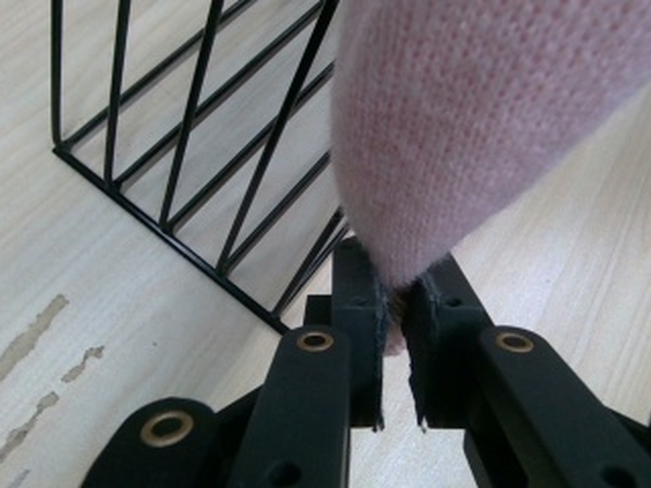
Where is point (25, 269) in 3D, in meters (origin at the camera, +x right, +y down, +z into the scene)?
(-0.127, 0.011, 0.194)

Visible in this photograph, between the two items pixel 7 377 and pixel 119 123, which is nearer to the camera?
pixel 7 377

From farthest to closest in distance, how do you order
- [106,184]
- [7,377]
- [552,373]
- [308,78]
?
[308,78] > [106,184] > [7,377] > [552,373]

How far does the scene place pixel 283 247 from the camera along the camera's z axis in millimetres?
212

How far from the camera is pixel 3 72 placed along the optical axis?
22.3cm

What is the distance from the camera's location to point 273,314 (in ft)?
0.646

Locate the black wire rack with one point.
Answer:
[186, 153]

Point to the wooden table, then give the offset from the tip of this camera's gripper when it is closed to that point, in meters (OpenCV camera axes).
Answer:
[9,253], offset (-0.151, -0.004, 0.082)

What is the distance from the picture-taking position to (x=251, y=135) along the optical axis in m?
0.229

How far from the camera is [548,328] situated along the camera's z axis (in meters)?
0.216

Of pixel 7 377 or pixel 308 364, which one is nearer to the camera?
pixel 308 364

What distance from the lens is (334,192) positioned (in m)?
0.224

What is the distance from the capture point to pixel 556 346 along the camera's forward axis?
213mm

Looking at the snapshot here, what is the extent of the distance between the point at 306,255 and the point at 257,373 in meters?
0.058

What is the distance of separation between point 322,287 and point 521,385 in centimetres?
15.1

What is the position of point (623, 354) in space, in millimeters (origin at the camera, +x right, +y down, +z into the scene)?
(153, 57, 217)

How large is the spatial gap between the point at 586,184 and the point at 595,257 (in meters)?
0.045

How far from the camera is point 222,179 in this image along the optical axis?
8.58 inches

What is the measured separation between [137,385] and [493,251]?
7.02 inches
